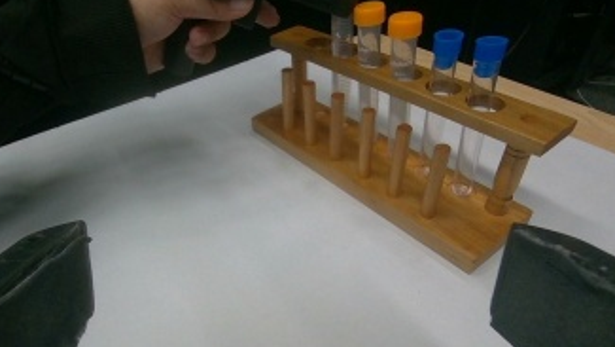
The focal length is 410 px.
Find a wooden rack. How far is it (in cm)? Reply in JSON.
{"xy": [460, 226], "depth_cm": 27.5}
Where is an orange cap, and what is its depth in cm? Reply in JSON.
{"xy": [371, 10], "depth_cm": 28.4}
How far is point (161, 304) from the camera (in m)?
0.273
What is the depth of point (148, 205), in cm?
34.7
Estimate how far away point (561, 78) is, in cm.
140.6
